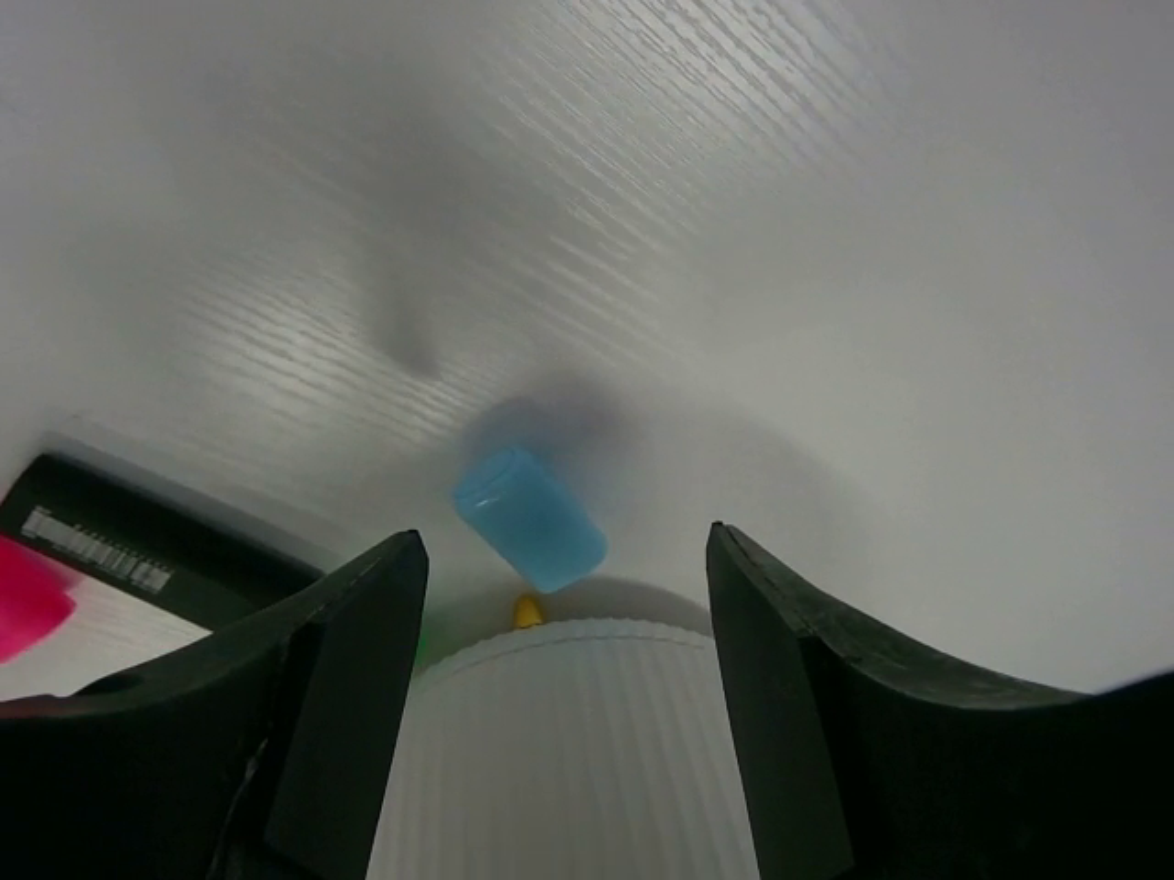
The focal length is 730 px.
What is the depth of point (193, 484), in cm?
18.2
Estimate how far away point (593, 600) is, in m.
0.224
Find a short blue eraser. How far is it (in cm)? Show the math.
Position in the image: (510, 499)
Opposite edges: (475, 465), (588, 573)
Size in the image = √((588 - 475)² + (573 - 465)²) = 156 px
Physical size ≈ 4.1 cm
Depth = focal length × physical size / size in the image = 730 × 4.1 / 156 = 19.2 cm
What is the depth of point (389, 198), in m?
0.150
